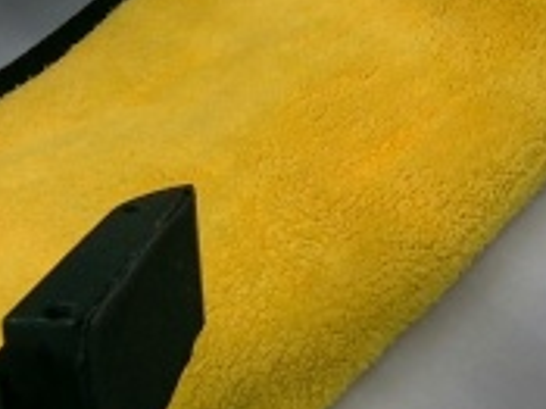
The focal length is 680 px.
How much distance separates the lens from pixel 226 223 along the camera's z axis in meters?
0.167

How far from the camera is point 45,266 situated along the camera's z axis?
6.99 inches

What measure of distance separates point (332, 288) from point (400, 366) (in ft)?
0.078

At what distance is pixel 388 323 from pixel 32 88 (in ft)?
0.460

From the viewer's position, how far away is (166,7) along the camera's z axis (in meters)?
0.225

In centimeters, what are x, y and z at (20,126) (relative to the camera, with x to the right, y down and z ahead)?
(-7.4, -2.4, 21.5)

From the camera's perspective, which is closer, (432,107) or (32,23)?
(432,107)

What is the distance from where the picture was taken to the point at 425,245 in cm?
15.1

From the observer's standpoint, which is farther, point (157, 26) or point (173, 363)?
point (157, 26)

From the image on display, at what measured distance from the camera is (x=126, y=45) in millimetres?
222

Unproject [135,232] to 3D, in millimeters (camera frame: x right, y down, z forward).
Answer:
(-16, 3, 87)

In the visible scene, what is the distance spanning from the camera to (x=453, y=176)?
0.517 feet

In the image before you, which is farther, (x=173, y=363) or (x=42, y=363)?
(x=173, y=363)

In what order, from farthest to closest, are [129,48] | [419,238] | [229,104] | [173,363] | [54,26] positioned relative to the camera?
[54,26] > [129,48] > [229,104] > [419,238] > [173,363]

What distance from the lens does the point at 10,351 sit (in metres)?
0.071

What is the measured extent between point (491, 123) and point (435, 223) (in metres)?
0.031

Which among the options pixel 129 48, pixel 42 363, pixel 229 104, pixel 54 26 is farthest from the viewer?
pixel 54 26

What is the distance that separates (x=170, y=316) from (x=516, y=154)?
0.101 metres

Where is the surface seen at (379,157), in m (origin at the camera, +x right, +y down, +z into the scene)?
(0.027, -0.012, 0.166)

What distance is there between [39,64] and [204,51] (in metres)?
0.061

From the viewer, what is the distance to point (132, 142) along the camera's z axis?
19.4 cm

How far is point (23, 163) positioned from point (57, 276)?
13.2 centimetres

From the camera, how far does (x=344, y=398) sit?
151 mm
